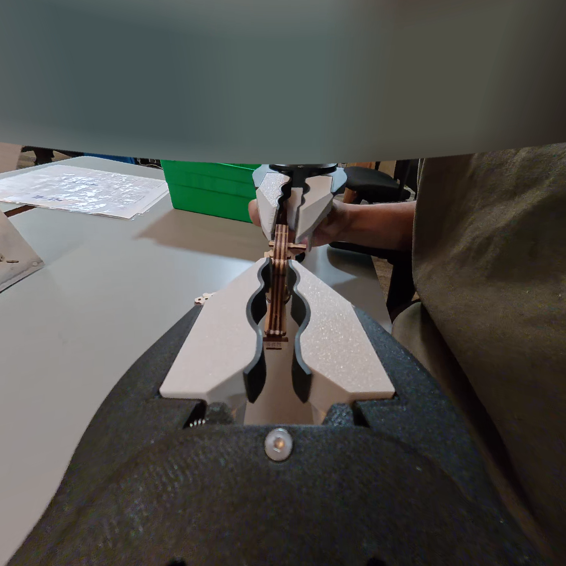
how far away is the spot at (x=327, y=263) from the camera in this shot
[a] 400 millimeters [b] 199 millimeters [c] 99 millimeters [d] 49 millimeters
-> a
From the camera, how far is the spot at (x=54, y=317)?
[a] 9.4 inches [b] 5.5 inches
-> a
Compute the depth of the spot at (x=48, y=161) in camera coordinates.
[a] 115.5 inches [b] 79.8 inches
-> b
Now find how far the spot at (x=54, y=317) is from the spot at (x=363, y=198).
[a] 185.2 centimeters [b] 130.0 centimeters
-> a
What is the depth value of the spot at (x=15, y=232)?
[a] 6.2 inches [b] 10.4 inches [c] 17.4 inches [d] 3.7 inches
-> b
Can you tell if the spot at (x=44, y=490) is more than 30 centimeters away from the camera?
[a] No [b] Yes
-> a
